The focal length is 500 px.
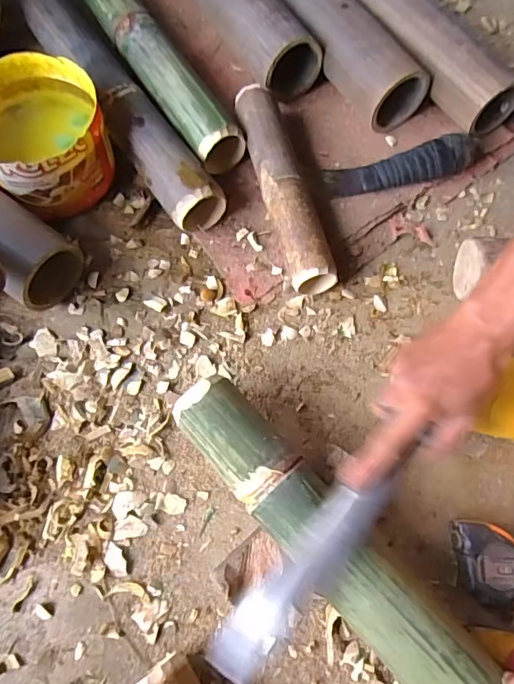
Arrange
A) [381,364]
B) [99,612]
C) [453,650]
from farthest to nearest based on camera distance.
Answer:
[381,364]
[99,612]
[453,650]

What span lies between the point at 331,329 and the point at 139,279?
22.2 cm

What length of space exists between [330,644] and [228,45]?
694mm

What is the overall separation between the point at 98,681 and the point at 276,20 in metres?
0.695

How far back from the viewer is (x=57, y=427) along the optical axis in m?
0.502

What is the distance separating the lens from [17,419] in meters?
0.508

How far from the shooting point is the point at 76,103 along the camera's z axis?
59.7cm

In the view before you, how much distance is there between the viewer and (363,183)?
1.948 ft

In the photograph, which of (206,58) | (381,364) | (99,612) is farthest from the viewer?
(206,58)

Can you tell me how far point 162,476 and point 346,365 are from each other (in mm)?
219

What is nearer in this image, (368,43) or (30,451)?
(30,451)

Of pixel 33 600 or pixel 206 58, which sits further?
pixel 206 58

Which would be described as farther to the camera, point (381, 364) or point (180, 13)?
point (180, 13)

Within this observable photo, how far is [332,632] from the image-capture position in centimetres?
44.1

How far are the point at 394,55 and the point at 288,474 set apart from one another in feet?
1.552

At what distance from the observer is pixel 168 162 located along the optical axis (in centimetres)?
53.9

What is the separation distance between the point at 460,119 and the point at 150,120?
35.6 cm

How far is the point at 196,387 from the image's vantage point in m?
0.442

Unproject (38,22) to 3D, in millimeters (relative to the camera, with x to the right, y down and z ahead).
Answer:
(-268, -394, 627)

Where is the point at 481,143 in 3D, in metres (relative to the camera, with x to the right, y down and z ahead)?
(0.272, -0.240, 0.603)

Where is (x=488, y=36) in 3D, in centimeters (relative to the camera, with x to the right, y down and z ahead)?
(31.9, -42.2, 68.6)

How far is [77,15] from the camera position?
642 millimetres

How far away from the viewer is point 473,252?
0.511 metres
